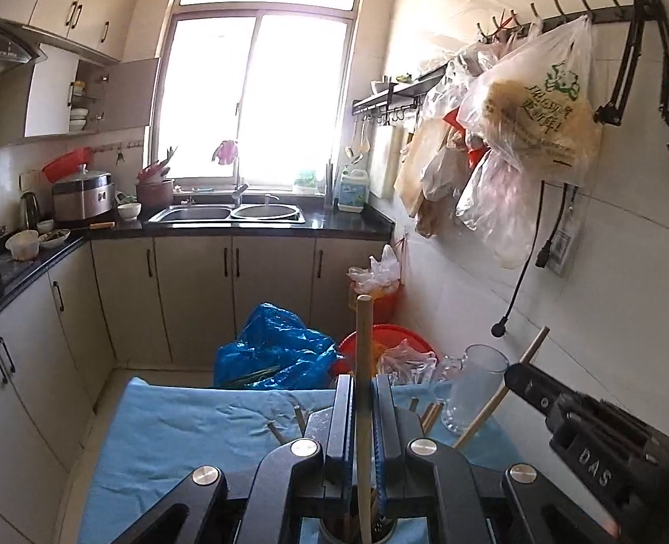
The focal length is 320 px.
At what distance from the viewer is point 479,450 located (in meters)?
0.448

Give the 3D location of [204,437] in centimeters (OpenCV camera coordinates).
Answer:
(-21.3, 25.5, 43.1)

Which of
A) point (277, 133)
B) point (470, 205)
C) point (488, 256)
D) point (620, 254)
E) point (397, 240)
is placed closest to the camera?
point (620, 254)

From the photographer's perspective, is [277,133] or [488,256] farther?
[277,133]

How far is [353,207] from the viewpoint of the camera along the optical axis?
179.5cm

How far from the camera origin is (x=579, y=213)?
1.566 feet

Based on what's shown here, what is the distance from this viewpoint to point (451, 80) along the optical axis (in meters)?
0.664

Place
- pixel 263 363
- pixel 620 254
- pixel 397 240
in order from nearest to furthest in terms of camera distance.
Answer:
pixel 620 254
pixel 263 363
pixel 397 240

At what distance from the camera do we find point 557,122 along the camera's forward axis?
15.17 inches

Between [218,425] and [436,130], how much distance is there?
980mm

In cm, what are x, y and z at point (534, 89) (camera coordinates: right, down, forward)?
(30.4, -30.0, 37.4)

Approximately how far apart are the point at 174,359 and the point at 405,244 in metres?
1.273

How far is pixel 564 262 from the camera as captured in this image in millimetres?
513

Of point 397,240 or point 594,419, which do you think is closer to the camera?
point 594,419

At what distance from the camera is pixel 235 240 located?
1335 millimetres

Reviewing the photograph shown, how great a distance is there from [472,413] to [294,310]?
3.652 feet

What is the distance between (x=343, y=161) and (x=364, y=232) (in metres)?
0.556

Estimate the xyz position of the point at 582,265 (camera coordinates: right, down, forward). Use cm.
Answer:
(46.5, -2.4, 47.2)

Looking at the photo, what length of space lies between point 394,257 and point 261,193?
934 mm

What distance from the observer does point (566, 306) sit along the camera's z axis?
1.668ft

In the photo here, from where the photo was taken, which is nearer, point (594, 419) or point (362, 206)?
point (594, 419)

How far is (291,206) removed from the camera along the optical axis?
1686 mm

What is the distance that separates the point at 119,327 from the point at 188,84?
1.433m
